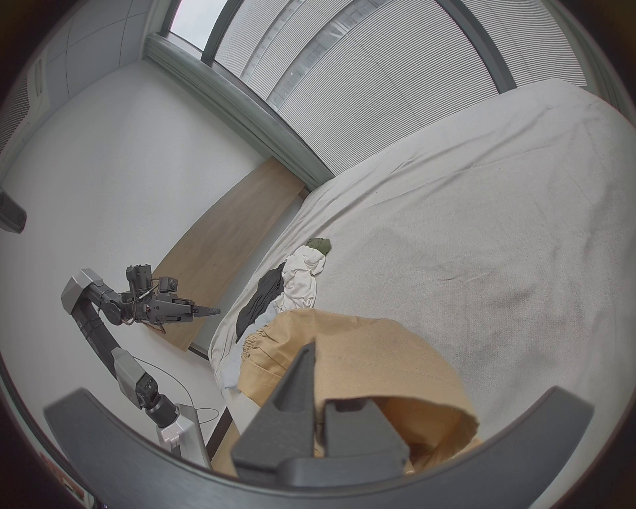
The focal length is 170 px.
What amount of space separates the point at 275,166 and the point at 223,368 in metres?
1.405

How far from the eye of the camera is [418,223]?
1.139 feet

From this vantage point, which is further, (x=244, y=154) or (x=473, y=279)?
(x=244, y=154)

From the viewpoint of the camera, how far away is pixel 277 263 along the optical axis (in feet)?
2.793

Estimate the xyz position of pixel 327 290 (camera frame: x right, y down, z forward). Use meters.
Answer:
(0.025, 0.093, 0.441)

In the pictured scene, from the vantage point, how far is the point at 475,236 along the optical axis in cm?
22.6

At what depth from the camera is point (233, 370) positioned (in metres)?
0.429

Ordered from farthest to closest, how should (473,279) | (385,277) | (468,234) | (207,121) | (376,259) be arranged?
(207,121) → (376,259) → (385,277) → (468,234) → (473,279)

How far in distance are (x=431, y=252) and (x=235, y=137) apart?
1649 mm

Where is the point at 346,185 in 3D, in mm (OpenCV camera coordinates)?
(159, -380, 902)

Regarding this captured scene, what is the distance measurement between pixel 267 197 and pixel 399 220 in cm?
105.6

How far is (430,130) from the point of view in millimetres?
625

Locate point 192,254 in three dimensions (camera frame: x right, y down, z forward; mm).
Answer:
(-718, 0, 862)

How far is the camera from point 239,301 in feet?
2.728

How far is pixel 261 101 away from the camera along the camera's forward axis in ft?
3.510

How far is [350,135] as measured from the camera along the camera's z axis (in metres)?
1.076

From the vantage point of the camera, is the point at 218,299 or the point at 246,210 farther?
the point at 246,210

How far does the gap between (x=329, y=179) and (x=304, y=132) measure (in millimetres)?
439

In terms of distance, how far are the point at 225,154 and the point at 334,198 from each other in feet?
3.250

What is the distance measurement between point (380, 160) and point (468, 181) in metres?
0.614

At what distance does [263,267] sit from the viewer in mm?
962

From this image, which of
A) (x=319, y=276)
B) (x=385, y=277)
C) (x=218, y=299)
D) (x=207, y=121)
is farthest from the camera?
(x=207, y=121)

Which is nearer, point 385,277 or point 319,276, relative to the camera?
point 385,277
